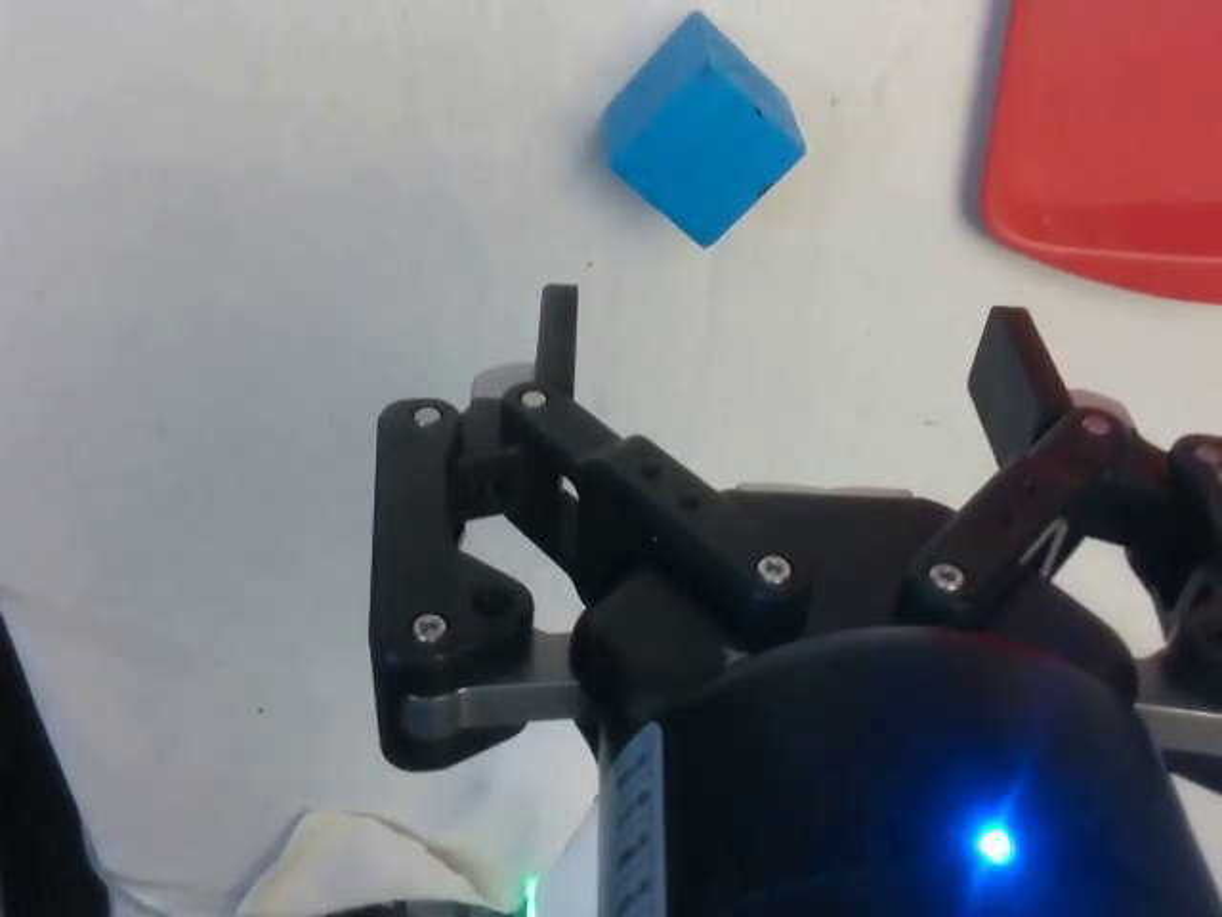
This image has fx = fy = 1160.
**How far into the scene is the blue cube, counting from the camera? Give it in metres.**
0.398 m

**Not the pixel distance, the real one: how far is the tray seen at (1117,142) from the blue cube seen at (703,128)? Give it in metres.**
0.169 m

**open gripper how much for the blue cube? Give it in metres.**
0.066 m

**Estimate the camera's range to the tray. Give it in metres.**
0.447 m

